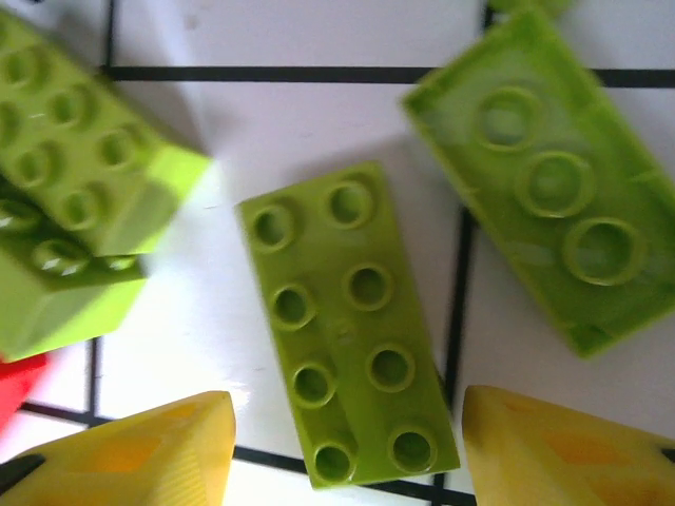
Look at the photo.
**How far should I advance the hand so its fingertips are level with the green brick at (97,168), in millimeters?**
Approximately 24 millimeters.

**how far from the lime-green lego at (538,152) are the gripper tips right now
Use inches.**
Roughly 3 inches.

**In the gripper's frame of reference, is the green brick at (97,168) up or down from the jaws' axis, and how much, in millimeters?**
Up by 49 millimeters.

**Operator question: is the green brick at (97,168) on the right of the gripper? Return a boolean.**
False

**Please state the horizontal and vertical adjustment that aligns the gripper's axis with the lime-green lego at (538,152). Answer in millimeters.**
Right by 40 millimeters, up by 53 millimeters.

